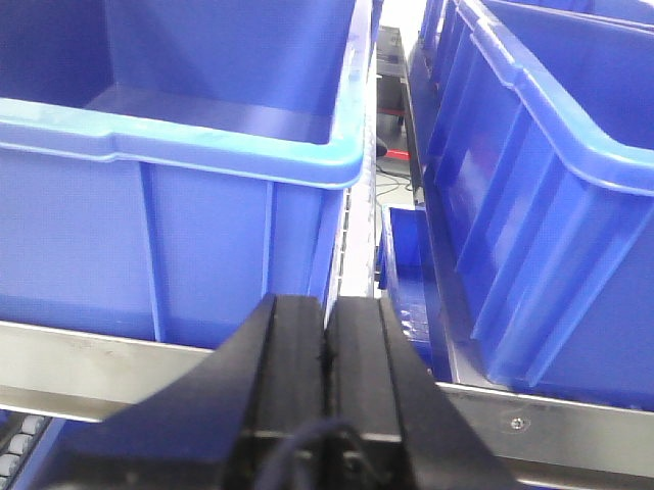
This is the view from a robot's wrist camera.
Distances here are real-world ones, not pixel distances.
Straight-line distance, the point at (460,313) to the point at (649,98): 33 centimeters.
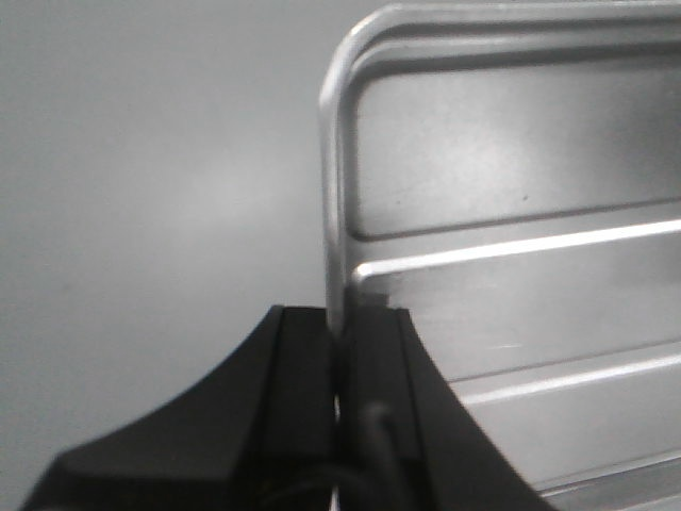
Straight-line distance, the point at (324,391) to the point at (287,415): 1 centimeter.
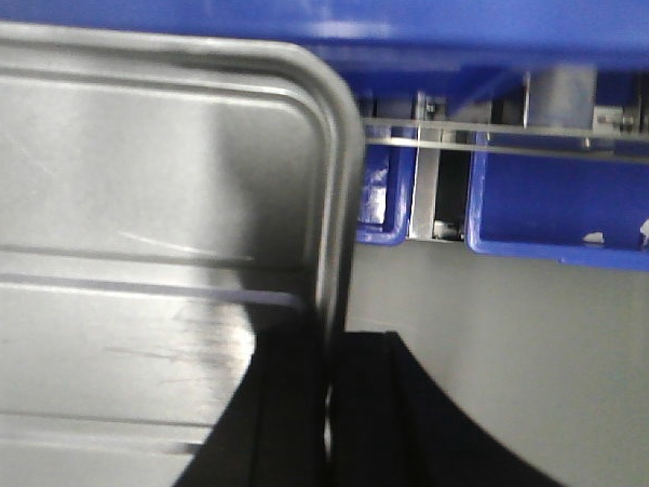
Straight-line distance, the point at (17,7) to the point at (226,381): 9 centimeters.
